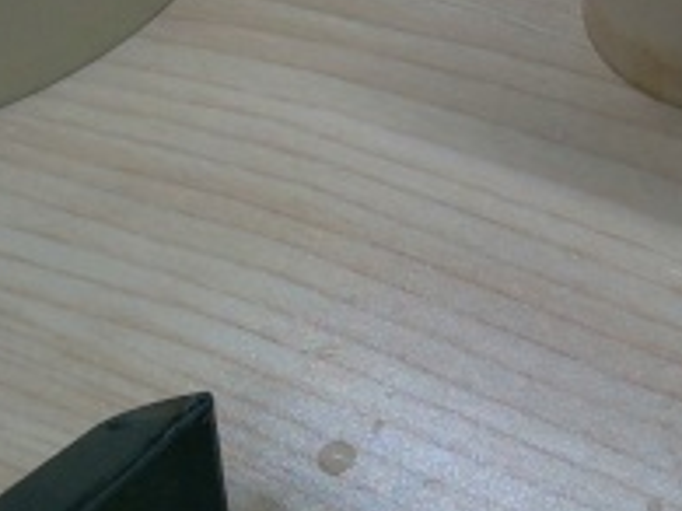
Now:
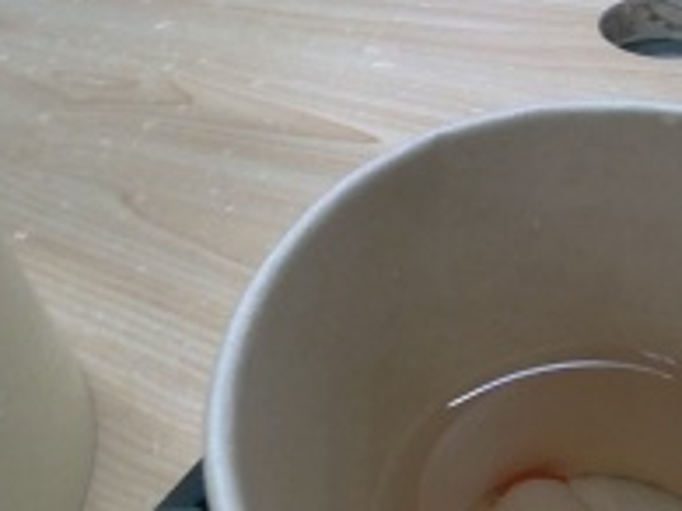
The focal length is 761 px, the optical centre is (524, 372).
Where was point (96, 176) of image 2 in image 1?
out of view
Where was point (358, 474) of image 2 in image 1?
out of view
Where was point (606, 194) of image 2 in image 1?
out of view
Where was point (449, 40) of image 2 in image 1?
out of view
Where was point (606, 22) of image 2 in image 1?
out of view
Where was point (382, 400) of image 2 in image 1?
out of view
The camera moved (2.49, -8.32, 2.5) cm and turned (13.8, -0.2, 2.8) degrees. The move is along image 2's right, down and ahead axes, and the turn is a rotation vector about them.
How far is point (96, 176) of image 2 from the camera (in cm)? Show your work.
Same point in image 1: out of view, so can't triangulate
Depth ~ 22.6 cm
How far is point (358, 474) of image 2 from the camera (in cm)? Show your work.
Same point in image 1: out of view, so can't triangulate
Depth ~ 10.1 cm
